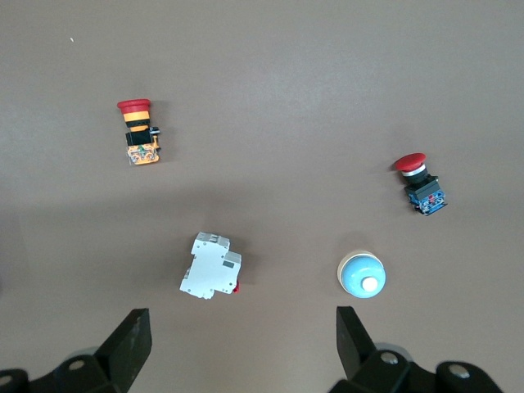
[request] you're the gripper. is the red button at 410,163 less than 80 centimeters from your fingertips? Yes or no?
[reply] yes
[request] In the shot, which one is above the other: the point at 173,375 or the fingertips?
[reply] the fingertips
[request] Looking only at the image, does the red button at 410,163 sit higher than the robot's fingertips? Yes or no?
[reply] yes
